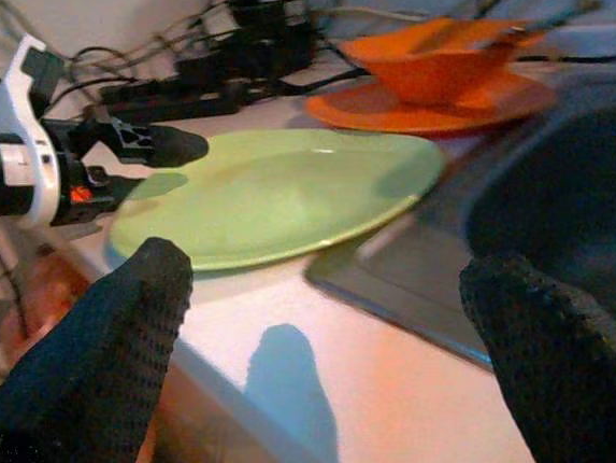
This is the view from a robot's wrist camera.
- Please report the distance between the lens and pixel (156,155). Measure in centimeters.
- 30 centimeters.
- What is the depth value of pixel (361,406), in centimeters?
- 16 centimeters.
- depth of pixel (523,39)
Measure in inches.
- 13 inches.
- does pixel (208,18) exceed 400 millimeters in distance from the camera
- Yes.
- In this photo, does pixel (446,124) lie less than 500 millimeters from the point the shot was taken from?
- Yes.
